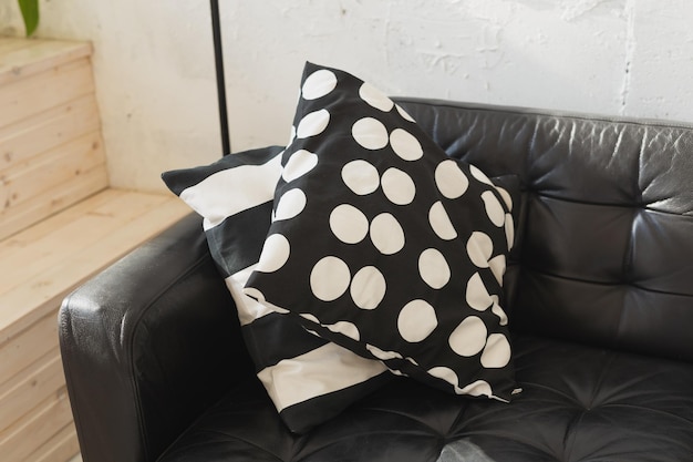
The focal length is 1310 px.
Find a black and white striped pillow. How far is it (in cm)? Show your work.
Position in the image: (264, 328)
Endpoints: (210, 164), (330, 417)
Size in pixels = sqrt((330 - 210)^2 + (417 - 164)^2) = 280 px
Actual size ≈ 43.1 cm
Depth = focal length * actual size / size in pixels = 1310 * 43.1 / 280 = 201.6 cm
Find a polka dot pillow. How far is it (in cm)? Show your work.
Position in the image: (388, 243)
Endpoints: (301, 83), (484, 396)
Size in pixels = sqrt((484 - 301)^2 + (396 - 83)^2) = 363 px
Actual size ≈ 54.8 cm
Depth = focal length * actual size / size in pixels = 1310 * 54.8 / 363 = 197.8 cm
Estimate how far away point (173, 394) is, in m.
1.969
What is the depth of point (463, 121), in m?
2.250
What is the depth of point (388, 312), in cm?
193.3
